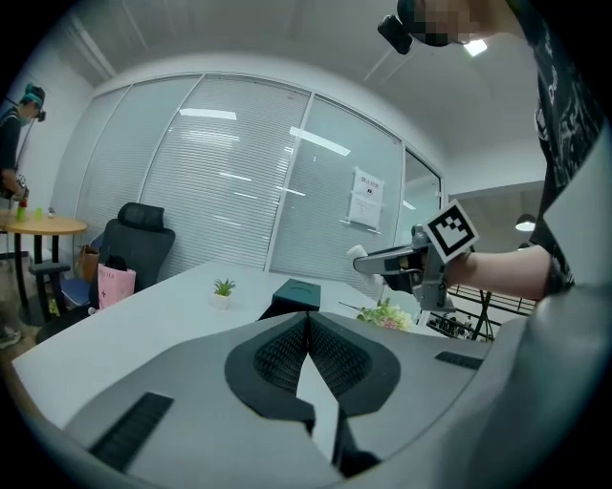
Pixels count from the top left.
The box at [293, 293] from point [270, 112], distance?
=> 136.7 cm
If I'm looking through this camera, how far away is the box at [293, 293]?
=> 47.9 cm
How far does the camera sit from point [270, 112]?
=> 92.9 cm
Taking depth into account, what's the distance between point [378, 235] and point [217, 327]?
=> 132.1 cm
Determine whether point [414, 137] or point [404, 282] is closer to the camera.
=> point [404, 282]
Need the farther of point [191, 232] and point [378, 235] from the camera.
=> point [378, 235]
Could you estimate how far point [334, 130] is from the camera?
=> 107.9 cm
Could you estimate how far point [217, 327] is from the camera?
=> 29.9 cm
